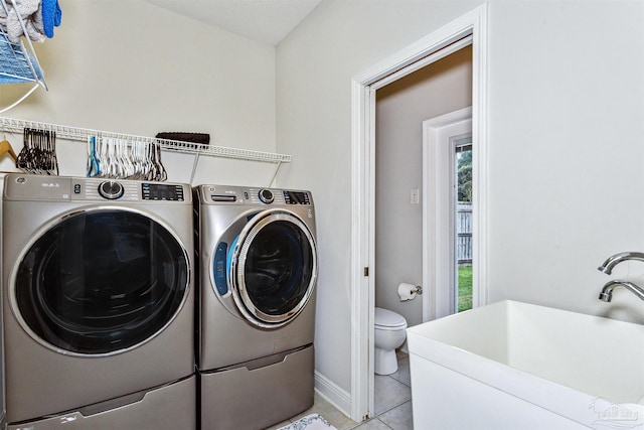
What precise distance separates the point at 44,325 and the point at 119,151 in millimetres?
919

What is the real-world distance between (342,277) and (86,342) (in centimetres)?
131

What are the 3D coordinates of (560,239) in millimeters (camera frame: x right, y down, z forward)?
(775, 78, 1064)

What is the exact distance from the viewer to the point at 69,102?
1.97 m

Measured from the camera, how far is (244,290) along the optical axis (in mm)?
1680

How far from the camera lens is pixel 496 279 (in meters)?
1.23

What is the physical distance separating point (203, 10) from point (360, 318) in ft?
7.59

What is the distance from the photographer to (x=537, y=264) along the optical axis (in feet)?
3.66

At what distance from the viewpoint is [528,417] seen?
67 centimetres

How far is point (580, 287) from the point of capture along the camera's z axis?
3.34 ft

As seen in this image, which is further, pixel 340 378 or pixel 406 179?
pixel 406 179

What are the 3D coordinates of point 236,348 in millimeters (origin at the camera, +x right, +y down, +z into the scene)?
(-441, 694, 1704)

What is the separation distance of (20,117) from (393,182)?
2.59 meters

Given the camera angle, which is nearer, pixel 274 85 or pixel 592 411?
pixel 592 411

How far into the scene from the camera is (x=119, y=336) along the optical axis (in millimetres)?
1431

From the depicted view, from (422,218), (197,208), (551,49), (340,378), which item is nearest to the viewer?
(551,49)

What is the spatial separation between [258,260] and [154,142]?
1.02 meters

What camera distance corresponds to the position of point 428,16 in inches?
59.5

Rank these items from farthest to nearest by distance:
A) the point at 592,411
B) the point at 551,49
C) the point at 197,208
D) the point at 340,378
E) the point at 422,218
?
the point at 422,218, the point at 340,378, the point at 197,208, the point at 551,49, the point at 592,411

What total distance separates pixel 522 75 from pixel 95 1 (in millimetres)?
2434

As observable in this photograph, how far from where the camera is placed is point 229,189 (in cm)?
172

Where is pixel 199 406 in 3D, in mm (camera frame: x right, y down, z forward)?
(-615, 962, 1652)

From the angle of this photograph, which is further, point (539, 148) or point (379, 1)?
point (379, 1)
